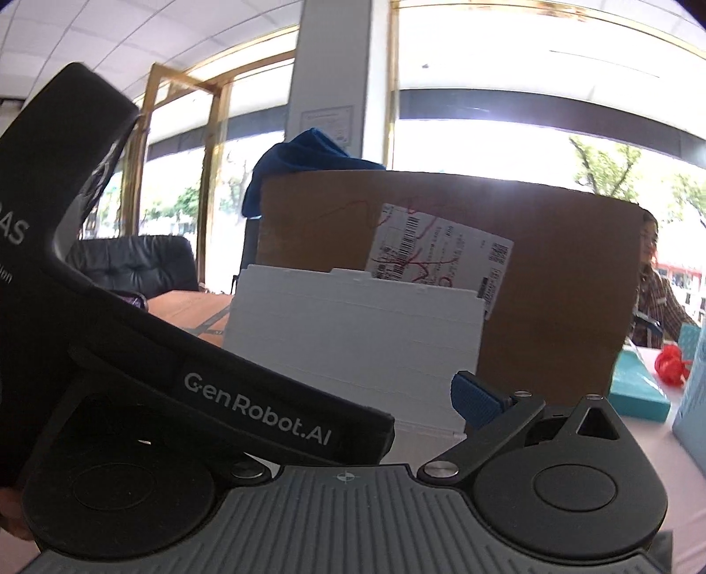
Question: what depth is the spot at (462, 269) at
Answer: 11.9in

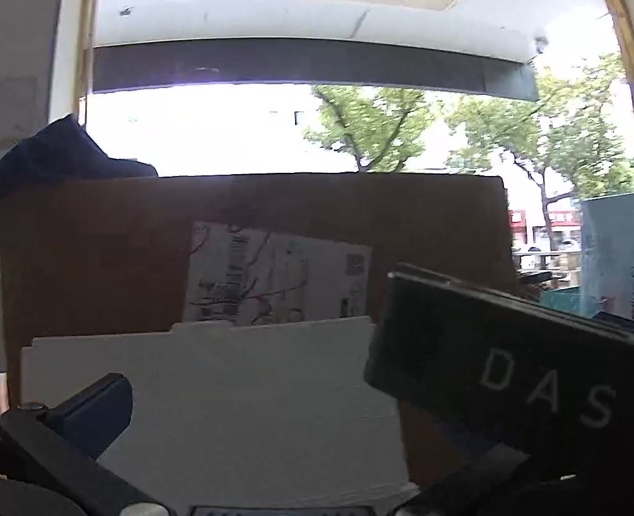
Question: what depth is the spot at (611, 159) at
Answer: 138.1in

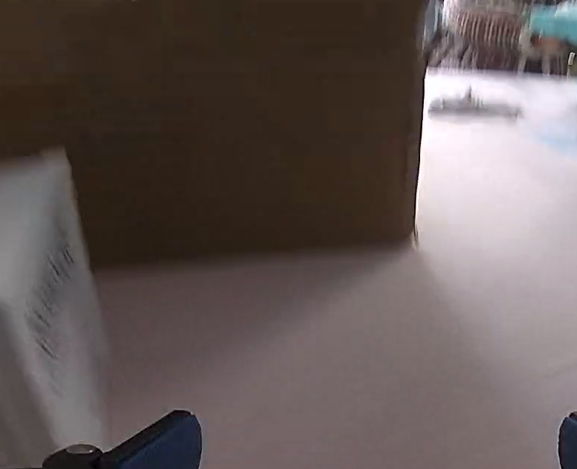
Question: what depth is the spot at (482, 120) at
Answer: 25.4in

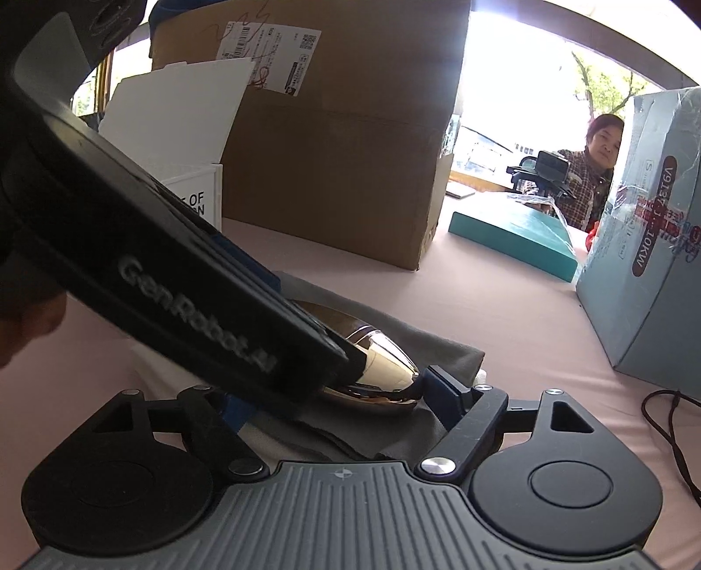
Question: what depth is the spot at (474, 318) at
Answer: 10.8in

